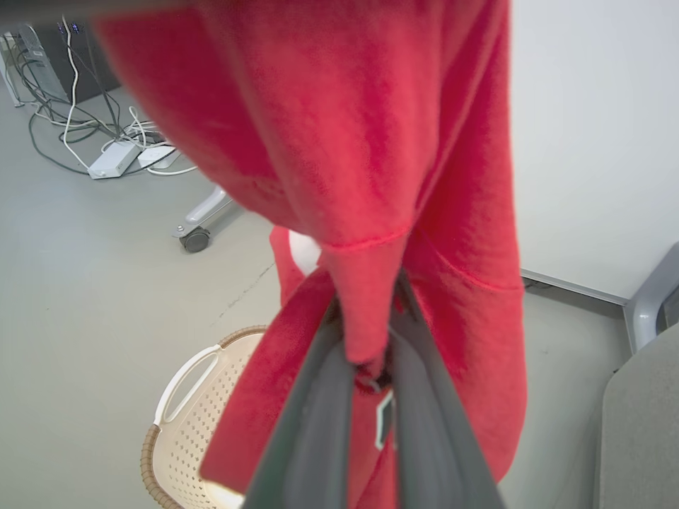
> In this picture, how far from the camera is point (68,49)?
55.8 in
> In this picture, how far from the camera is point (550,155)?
20.0 in
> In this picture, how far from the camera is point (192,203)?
39.6 in
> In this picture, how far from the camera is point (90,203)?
40.3 in
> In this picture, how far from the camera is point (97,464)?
21.1 in
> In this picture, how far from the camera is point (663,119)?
16.0 in
